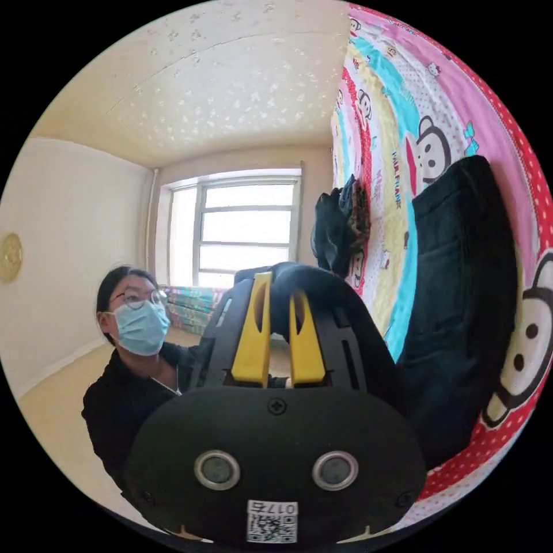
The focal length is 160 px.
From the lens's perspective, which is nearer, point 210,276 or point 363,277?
point 363,277

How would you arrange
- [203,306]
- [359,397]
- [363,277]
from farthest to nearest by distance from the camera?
1. [203,306]
2. [363,277]
3. [359,397]

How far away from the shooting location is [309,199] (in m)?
1.34

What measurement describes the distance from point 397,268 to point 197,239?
190.7 centimetres

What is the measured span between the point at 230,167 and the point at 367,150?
1.43m

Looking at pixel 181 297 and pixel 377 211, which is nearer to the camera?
pixel 377 211

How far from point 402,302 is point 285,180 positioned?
1.67m

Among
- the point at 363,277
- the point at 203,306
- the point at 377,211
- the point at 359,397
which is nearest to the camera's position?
the point at 359,397

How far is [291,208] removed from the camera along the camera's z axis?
60.74 inches

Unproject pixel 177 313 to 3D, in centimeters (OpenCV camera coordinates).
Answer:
(-114.7, 36.3, 164.9)

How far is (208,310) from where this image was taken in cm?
158.2

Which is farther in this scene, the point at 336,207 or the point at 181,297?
the point at 181,297

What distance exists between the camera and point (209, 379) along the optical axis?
0.06 meters

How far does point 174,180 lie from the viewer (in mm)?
1457

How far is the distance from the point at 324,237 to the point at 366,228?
0.523 feet

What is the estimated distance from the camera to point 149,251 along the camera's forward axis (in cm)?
161.4

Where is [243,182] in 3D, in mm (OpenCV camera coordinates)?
(-361, -1105, 1576)

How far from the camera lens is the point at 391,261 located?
33.7cm

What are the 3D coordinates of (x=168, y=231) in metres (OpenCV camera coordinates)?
(-1.418, -0.662, 1.781)

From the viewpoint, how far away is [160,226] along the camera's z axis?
164.4 cm

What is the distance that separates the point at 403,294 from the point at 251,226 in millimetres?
1588

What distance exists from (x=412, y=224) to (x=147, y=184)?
255.6cm

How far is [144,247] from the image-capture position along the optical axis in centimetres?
159.9
